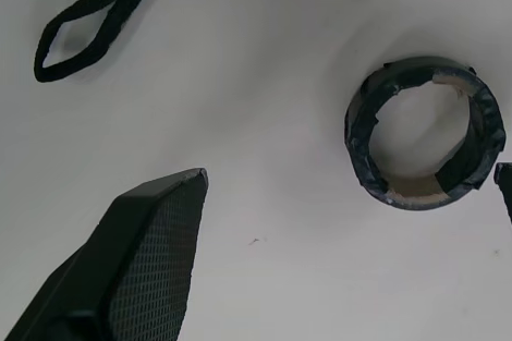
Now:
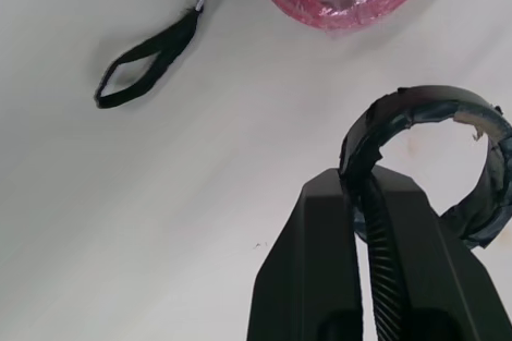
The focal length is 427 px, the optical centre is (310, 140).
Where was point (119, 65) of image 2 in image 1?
[63, 25]
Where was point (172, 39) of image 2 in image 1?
out of view
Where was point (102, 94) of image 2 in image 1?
[45, 64]
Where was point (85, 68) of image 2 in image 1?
[24, 30]
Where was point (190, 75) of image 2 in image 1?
[153, 34]
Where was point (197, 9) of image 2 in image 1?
out of view
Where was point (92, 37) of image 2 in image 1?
out of view
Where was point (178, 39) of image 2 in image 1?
out of view
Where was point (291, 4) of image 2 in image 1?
out of view
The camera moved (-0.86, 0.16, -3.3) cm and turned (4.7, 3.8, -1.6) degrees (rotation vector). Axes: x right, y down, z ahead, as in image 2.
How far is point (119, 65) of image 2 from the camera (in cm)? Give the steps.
Same point in image 1: (63, 25)
Lens distortion: small
Corrected for the turn = (63, 25) rotated by (-4.7, -3.8, 1.6) degrees = (32, 51)
Shift in x = 32 - 119 = -87 px
Pixels from centre = 32 - 310 = -278 px
Depth = (focal length * move right - pixels from centre * move ahead) / shift = (427 * (-0.86) - (-278) * (-3.3)) / (-87) = (-367.22 - 917.4) / (-87) = -1284.62 / (-87) = 14.8 cm
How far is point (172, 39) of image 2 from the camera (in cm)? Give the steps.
Same point in image 1: out of view, so can't triangulate
Estimated depth ≈ 13.8 cm
